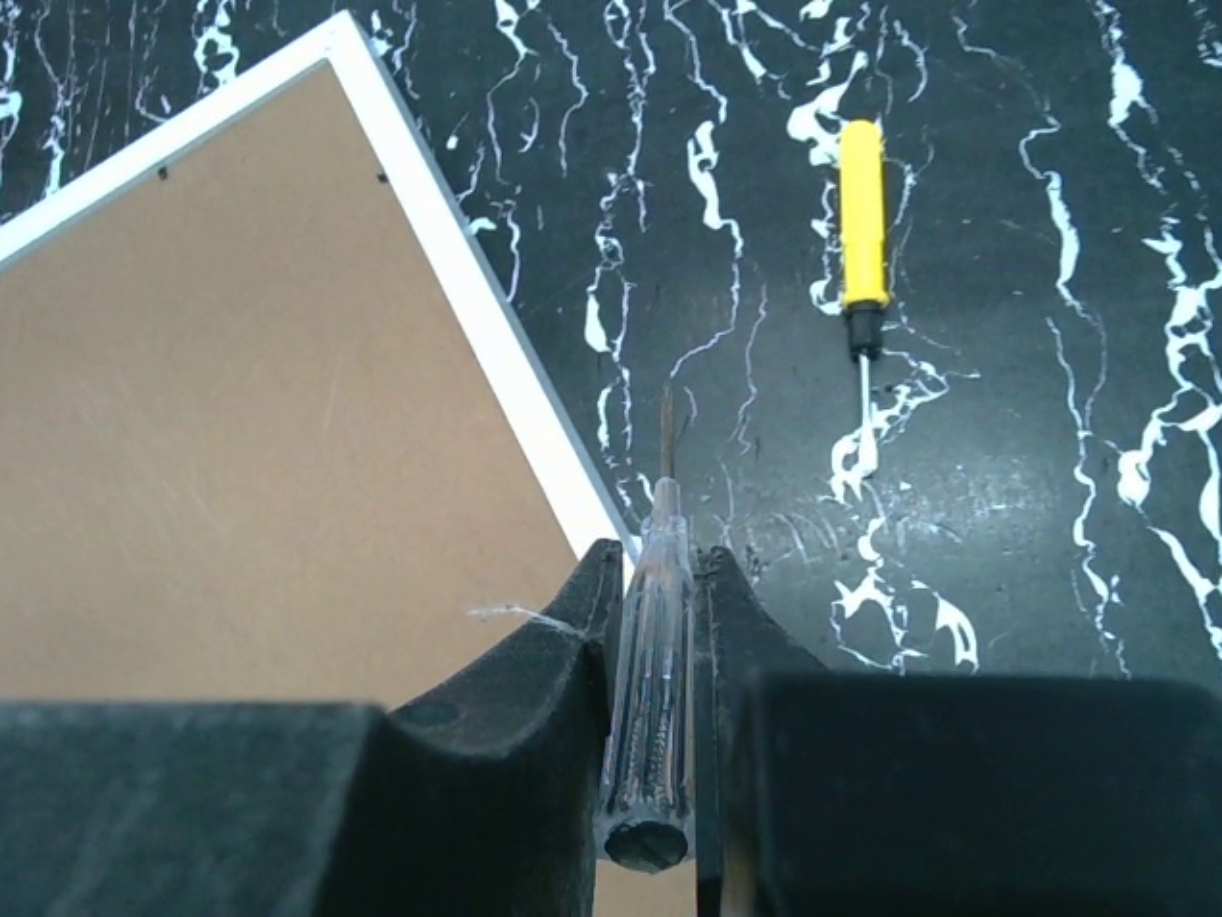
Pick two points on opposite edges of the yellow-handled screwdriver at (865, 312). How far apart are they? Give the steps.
Physical span: about 14.6 cm
Opposite edges: (860, 121), (870, 473)
Span in the image = sqrt((870 - 860)^2 + (473 - 121)^2) = 352 px
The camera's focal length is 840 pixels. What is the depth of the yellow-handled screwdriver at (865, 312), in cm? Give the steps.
Depth = focal length * physical span / span in the image = 840 * 14.6 / 352 = 34.8 cm
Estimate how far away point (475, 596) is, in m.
0.328
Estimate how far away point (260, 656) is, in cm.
33.9
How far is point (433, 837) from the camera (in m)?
0.049
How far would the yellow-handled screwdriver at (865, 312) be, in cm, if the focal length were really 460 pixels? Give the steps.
Depth = focal length * physical span / span in the image = 460 * 14.6 / 352 = 19.1 cm
